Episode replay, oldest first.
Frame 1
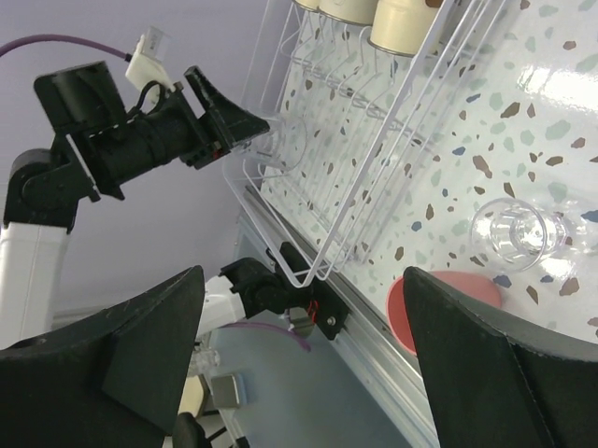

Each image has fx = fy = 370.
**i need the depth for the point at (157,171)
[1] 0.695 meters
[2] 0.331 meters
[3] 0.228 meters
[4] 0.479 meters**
[1]

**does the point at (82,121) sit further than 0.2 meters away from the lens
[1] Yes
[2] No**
[1]

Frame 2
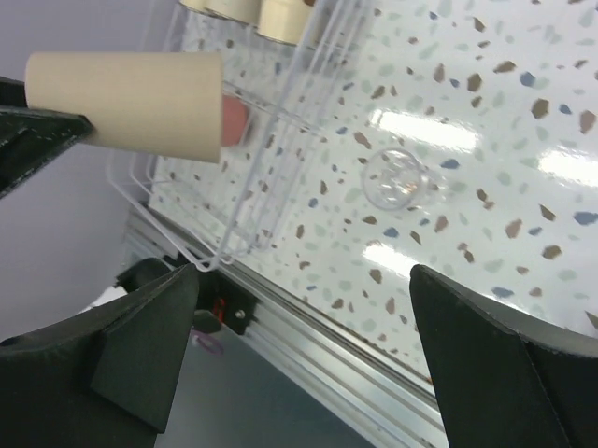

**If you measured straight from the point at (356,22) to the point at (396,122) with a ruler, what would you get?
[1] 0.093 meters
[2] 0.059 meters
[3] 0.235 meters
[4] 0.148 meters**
[4]

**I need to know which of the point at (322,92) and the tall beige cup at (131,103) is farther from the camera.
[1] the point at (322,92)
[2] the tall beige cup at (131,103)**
[1]

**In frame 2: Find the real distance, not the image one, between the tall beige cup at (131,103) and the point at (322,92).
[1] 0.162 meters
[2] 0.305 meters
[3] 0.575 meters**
[2]

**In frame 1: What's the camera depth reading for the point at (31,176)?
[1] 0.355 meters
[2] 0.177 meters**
[1]

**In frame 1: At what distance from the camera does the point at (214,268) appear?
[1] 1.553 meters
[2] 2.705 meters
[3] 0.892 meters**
[3]

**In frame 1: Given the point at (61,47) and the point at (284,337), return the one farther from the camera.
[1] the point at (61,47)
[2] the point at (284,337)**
[2]

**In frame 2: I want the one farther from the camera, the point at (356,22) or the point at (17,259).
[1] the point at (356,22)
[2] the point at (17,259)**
[2]

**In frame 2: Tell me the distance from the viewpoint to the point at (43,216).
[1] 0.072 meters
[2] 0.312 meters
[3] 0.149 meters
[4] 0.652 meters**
[4]

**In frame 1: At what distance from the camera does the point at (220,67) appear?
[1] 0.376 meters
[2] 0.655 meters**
[2]

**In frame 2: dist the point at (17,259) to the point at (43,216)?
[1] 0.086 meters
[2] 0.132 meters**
[1]

